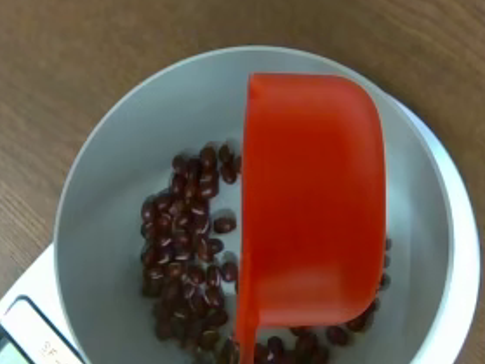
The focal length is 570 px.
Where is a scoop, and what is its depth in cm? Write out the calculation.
Pixel: (313, 150)
Edges: (308, 323), (318, 75)
Size in pixels = sqrt((318 - 308)^2 + (323 - 75)^2) = 248 px
True size: about 4.8 cm
Depth = focal length * true size / size in pixels = 570 * 4.8 / 248 = 11.0 cm
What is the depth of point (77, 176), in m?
0.18
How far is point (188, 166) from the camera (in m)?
0.21
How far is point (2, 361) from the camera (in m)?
0.24
